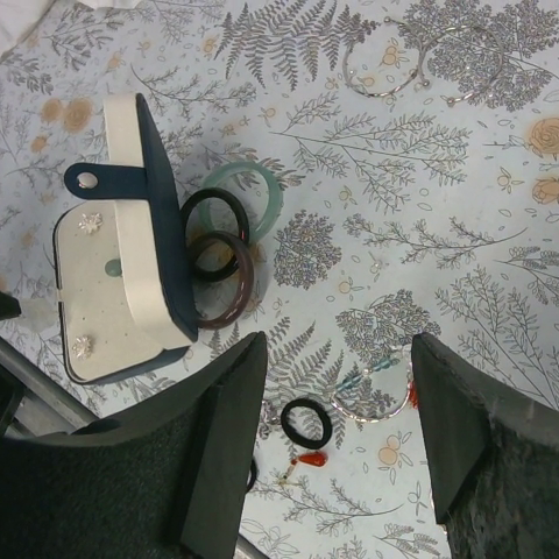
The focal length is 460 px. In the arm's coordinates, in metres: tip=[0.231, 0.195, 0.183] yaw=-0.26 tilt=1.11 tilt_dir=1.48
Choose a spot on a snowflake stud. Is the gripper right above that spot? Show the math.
Snowflake stud: at (90, 221)
Spot straight below the gripper: (428, 363)
Offset right in the image ≈ -0.275 m
Offset up in the image ≈ 0.121 m
Image right, in the arm's axes = (cos(yaw), sin(yaw)) = (cos(-0.26), sin(-0.26)) = (0.966, -0.257)
Image up, in the arm's axes = (-sin(yaw), cos(yaw)) = (0.257, 0.966)
Move = offset right × image right + offset up × image up = -0.275 × (0.966, -0.257) + 0.121 × (0.257, 0.966) = (-0.235, 0.188) m
New position = tip + move = (0.231, 0.195) + (-0.235, 0.188) = (-0.004, 0.383) m
Length of the move = √((-0.235)² + 0.188²) = 0.301 m
Lined up (within 0.02 m)? 0.301 ≥ 0.02, so no
